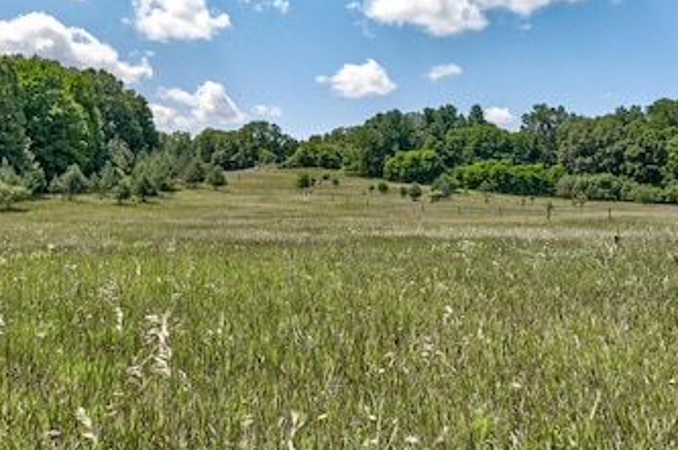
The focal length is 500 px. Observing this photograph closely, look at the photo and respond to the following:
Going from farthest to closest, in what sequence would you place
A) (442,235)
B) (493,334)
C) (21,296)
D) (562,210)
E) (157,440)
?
1. (562,210)
2. (442,235)
3. (21,296)
4. (493,334)
5. (157,440)

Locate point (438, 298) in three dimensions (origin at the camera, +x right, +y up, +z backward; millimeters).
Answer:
(1389, -979, -7400)

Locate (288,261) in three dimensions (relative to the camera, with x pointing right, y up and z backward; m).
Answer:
(-1.25, -0.78, -12.06)

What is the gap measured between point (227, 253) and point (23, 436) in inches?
442

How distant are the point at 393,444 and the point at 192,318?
3689 millimetres

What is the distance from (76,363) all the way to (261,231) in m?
22.2

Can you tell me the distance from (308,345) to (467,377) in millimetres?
1531

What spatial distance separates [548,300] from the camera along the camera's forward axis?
7178mm

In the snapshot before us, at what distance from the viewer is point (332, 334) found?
543 centimetres

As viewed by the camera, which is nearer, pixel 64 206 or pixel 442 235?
pixel 442 235

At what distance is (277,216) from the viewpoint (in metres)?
45.6

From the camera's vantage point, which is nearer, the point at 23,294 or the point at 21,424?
the point at 21,424

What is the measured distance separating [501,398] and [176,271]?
7.42 metres

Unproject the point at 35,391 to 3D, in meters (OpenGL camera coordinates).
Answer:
(-2.16, -1.16, -3.60)

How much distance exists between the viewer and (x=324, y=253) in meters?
14.3

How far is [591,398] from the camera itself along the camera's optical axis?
3.67 metres

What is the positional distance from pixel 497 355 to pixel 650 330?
6.36ft

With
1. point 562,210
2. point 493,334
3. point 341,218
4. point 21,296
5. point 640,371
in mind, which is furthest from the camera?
point 562,210

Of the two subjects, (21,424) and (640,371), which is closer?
(21,424)

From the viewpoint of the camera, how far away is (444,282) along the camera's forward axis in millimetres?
8807

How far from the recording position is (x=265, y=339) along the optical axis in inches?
205

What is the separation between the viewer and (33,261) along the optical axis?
11.3 metres

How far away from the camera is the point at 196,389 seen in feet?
12.5
